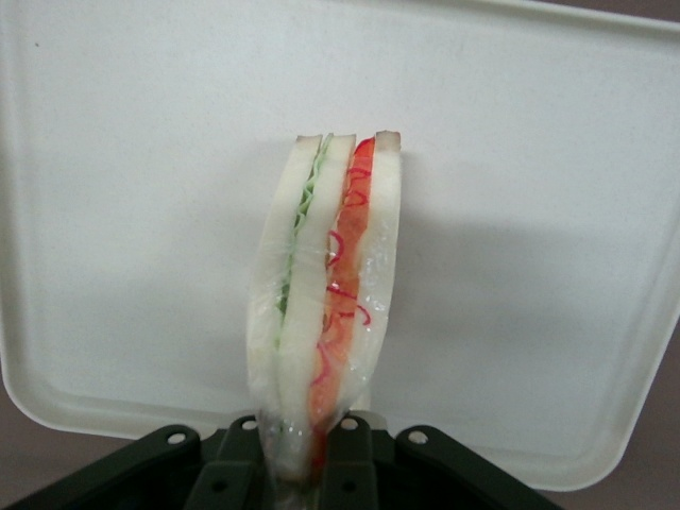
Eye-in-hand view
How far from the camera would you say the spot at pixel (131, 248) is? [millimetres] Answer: From where the picture was taken, the spot at pixel (131, 248) is about 231 millimetres away.
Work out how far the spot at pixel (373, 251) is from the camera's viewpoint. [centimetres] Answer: The spot at pixel (373, 251) sits 14.6 centimetres from the camera.
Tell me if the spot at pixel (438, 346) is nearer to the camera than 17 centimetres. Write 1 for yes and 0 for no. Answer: 0
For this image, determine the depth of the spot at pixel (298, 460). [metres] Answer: The spot at pixel (298, 460) lies at roughly 0.113 metres from the camera.
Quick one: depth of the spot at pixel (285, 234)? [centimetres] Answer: Relative to the camera, the spot at pixel (285, 234) sits at a depth of 15.1 centimetres.
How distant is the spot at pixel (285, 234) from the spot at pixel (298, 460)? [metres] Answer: The spot at pixel (285, 234) lies at a distance from the spot at pixel (298, 460) of about 0.076 metres.
